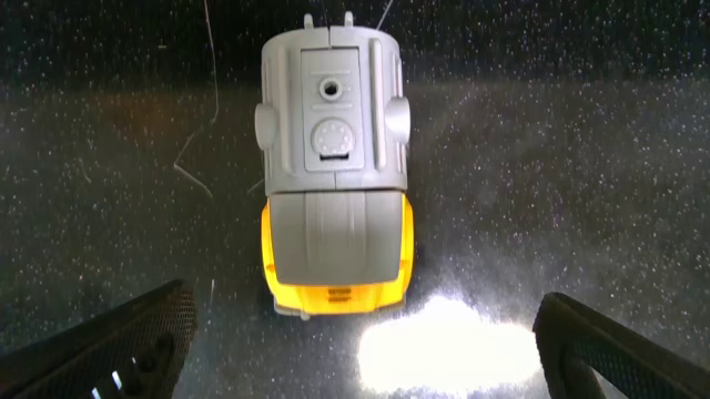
The span of the yellow-and-grey toy truck from edge to edge is 44mm.
Taking its longest dimension, the yellow-and-grey toy truck measures about 93mm.
